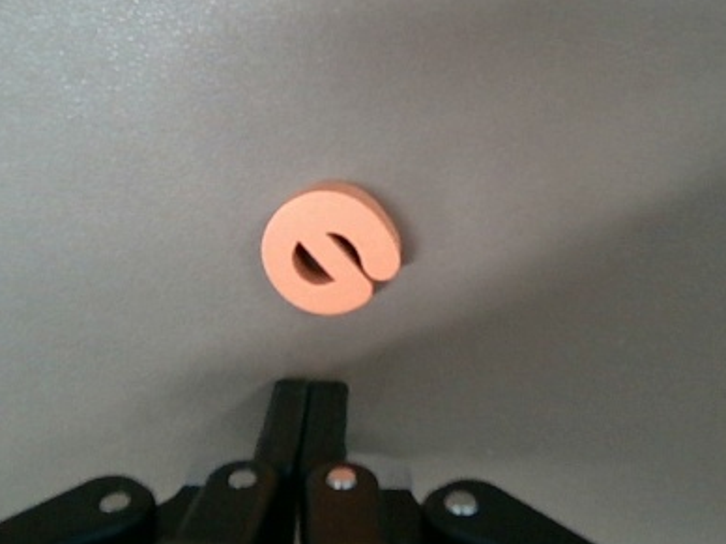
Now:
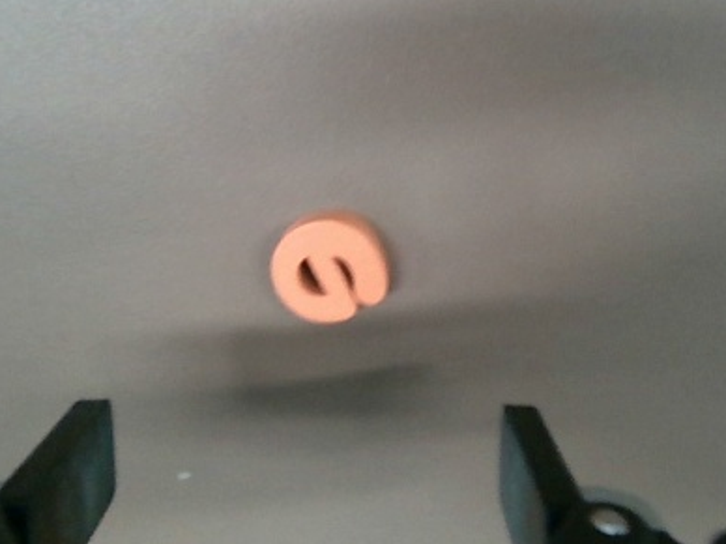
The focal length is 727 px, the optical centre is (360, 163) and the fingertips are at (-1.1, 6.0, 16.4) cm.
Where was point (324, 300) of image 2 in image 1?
[330, 287]
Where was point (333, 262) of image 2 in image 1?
[332, 239]
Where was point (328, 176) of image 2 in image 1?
[321, 152]
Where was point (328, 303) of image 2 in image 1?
[336, 290]
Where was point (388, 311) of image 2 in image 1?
[411, 286]
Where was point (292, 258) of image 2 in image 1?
[284, 243]
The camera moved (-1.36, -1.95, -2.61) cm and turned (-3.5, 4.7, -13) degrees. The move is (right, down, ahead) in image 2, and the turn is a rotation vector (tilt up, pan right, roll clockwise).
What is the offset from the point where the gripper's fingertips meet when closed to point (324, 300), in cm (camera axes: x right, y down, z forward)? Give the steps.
Same point in image 1: (330, 287)
Lens distortion: small
Without the rotation = (330, 287) rotated by (3.5, -4.7, 13) degrees = (249, 226)
Disparity in x = 249 - 324 = -75 px
Pixels from centre = 249 - 360 = -111 px
Depth = (focal length * move right - pixels from centre * move ahead) / disparity = (727 * (-1.36) - (-111) * (-2.61)) / (-75) = (-988.72 - 289.71) / (-75) = -1278.43 / (-75) = 17.0 cm
Right of the camera = (x - centre x) * depth / focal length = (324 - 360) * 17.0 / 727 = -0.8 cm
Down from the camera = (y - centre y) * depth / focal length = (300 - 163) * 17.0 / 727 = 3.2 cm
From the fingertips = (right, down, depth) - fingertips = (-0.8, 3.2, 17.0) - (-1.1, 6.0, 16.4) = (0.3, -2.8, 0.6) cm
Between the fingers? no
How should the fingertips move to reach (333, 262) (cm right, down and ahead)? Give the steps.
Same point in image 1: (332, 239)
Lens distortion: small
Without the rotation = (332, 239) rotated by (3.5, -4.7, 13) degrees = (261, 180)
Disparity in y = 180 - 262 = -82 px
Pixels from centre = 180 - 163 = 17 px
Depth = (focal length * move down - pixels from centre * move ahead) / disparity = (727 * (-1.95) - 17 * (-2.61)) / (-82) = (-1417.65 - (-44.37)) / (-82) = -1373.28 / (-82) = 16.7 cm
Right of the camera = (x - centre x) * depth / focal length = (333 - 360) * 16.7 / 727 = -0.6 cm
Down from the camera = (y - centre y) * depth / focal length = (262 - 163) * 16.7 / 727 = 2.3 cm
From the fingertips = (right, down, depth) - fingertips = (-0.6, 2.3, 16.7) - (-1.1, 6.0, 16.4) = (0.5, -3.7, 0.3) cm
Between the fingers? no
